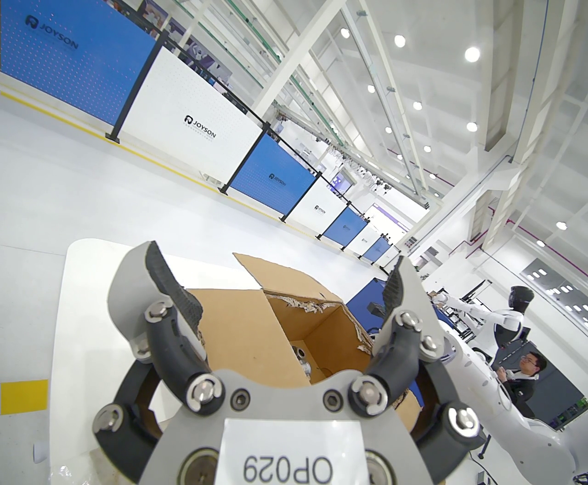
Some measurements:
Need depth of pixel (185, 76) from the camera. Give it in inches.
Approximately 83.8 in.
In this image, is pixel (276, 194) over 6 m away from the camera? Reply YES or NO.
NO.
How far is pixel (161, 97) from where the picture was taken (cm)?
Approximately 215.8 cm.
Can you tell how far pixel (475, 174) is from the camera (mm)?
Approximately 6277 mm.
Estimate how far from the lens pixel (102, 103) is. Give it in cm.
Approximately 195.3 cm.
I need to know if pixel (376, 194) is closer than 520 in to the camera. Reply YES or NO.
YES.
